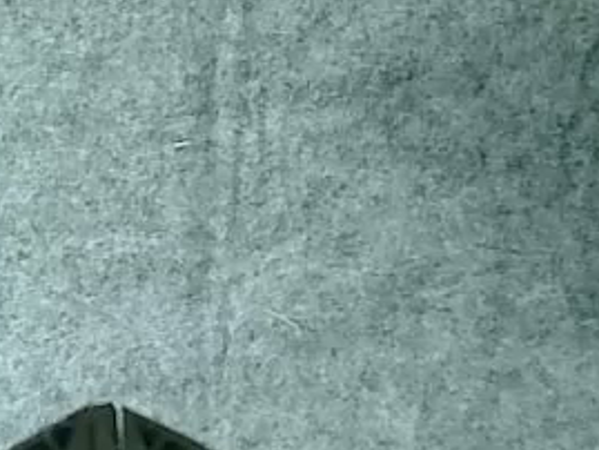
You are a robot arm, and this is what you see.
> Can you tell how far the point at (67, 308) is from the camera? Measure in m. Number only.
0.240
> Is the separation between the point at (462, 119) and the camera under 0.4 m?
yes
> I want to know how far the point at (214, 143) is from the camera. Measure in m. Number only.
0.236
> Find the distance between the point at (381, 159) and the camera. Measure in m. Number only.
0.231
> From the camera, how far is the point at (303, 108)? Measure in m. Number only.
0.233
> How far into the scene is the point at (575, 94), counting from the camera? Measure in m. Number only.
0.226
